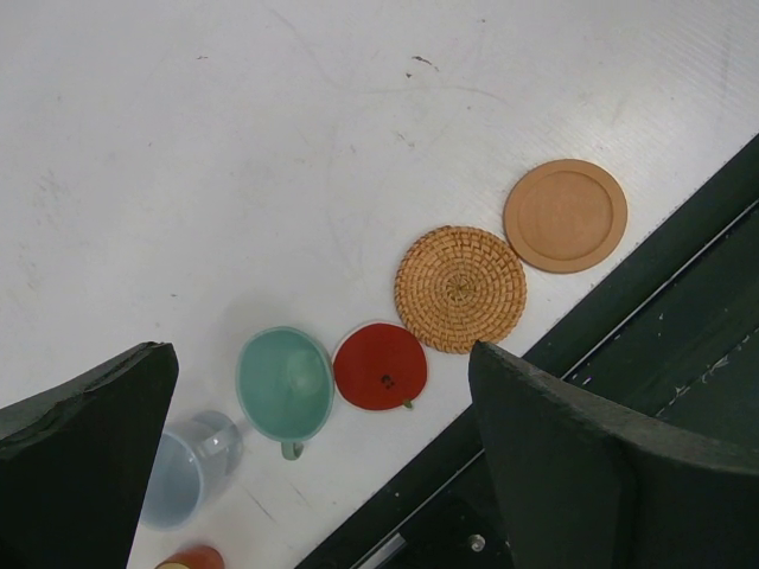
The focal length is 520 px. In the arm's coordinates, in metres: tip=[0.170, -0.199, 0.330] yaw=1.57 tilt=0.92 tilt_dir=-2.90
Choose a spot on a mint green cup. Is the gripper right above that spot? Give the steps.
Mint green cup: pixel (286, 382)
Where the gripper would land: (432, 313)
Offset right in the picture ~ -0.133 m
Offset up in the picture ~ -0.065 m
Picture right, in the arm's axes = (cos(yaw), sin(yaw)) = (cos(1.57), sin(1.57)) = (0.001, 1.000)
Picture up, in the arm's axes = (-sin(yaw), cos(yaw)) = (-1.000, 0.001)
Move = offset right * picture right + offset up * picture up = -0.133 * (0.001, 1.000) + (-0.065) * (-1.000, 0.001) = (0.065, -0.133) m
Target = tip + move = (0.170, -0.199) + (0.065, -0.133) = (0.235, -0.332) m
Length of the move = sqrt(0.065**2 + (-0.133)**2) = 0.148 m
Lined up (within 0.02 m)? 0.148 >= 0.02, so no
